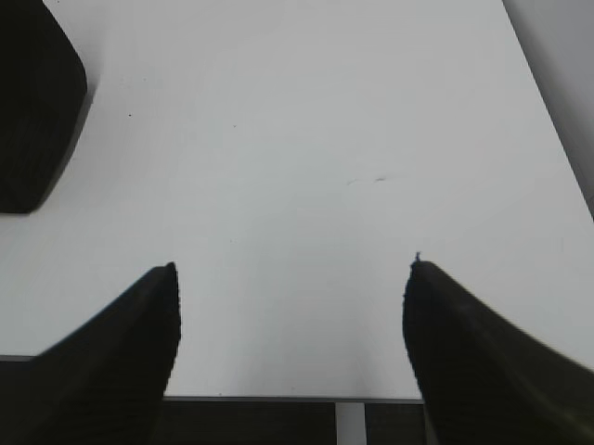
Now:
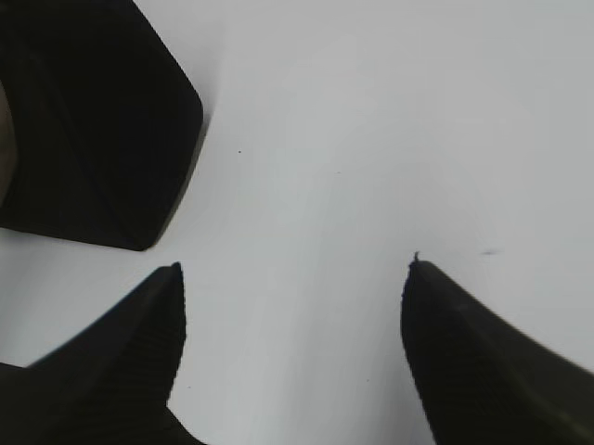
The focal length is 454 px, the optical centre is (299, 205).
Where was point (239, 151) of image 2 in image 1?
[129, 116]
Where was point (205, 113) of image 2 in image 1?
[89, 83]
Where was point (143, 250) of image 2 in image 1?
[26, 214]
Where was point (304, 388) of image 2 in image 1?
[217, 326]
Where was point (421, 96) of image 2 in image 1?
[306, 59]
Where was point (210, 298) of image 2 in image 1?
[105, 254]
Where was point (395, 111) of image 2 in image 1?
[284, 72]
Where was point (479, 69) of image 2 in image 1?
[355, 35]
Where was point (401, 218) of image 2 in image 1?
[299, 160]
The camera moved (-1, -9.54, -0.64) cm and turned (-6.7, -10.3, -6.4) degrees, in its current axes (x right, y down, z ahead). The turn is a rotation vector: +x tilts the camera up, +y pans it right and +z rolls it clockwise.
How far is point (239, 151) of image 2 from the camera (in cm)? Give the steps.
In image 1: (129, 116)
Lens distortion: small
Without the rotation = (129, 116) rotated by (6.7, 10.3, 6.4) degrees = (227, 51)
Disparity in y = 51 - 151 = -100 px
Pixels from centre = 51 - 205 = -154 px
Depth = (focal length * move down - pixels from centre * move ahead) / disparity = (454 * (-9.54) - (-154) * (-0.64)) / (-100) = (-4331.16 - 98.56) / (-100) = -4429.72 / (-100) = 44.3 cm
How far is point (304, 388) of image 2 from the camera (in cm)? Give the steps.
In image 1: (217, 326)
Lens distortion: small
Without the rotation = (217, 326) rotated by (6.7, 10.3, 6.4) degrees = (291, 264)
Disparity in y = 264 - 388 = -124 px
Pixels from centre = 264 - 205 = 59 px
Depth = (focal length * move down - pixels from centre * move ahead) / disparity = (454 * (-9.54) - 59 * (-0.64)) / (-124) = (-4331.16 - (-37.76)) / (-124) = -4293.4 / (-124) = 34.6 cm
